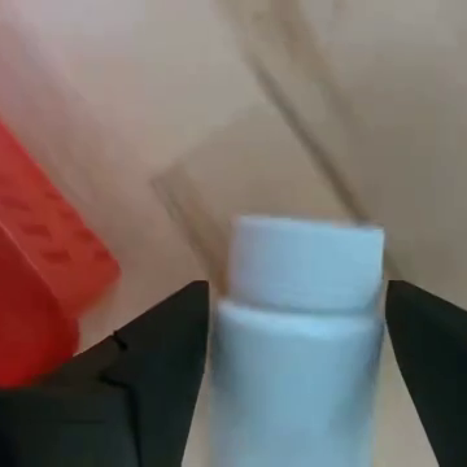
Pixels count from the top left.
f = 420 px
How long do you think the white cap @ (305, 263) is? 1.5 in
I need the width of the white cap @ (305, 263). 0.8 in
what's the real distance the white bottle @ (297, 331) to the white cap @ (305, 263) 0.6 in
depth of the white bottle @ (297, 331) 3.7 in
